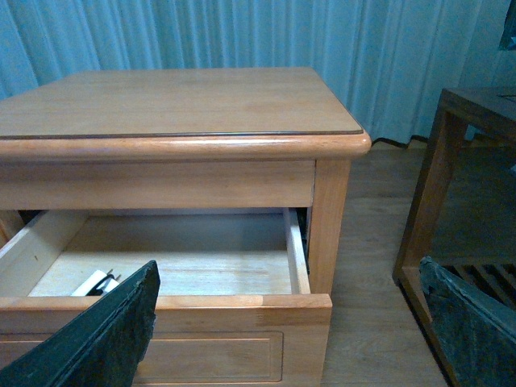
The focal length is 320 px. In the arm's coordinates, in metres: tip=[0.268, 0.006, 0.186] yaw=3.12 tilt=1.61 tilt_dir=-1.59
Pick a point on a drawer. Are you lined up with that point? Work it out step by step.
Drawer: pixel (240, 320)
Going straight down, the gripper lands at: (283, 335)
Gap right in the image ~ -0.027 m
Gap up in the image ~ 0.104 m
Image right, in the arm's axes = (cos(yaw), sin(yaw)) = (cos(3.12), sin(3.12)) = (-1.000, 0.022)
Image up, in the arm's axes = (-sin(yaw), cos(yaw)) = (-0.022, -1.000)
Move = gap right * image right + gap up * image up = -0.027 * (-1.000, 0.022) + 0.104 * (-0.022, -1.000) = (0.025, -0.105) m
Target = tip + move = (0.268, 0.006) + (0.025, -0.105) = (0.293, -0.099) m
Distance to move = sqrt(0.025**2 + (-0.105)**2) = 0.108 m
Lined up (within 0.02 m)? 0.108 >= 0.02, so no
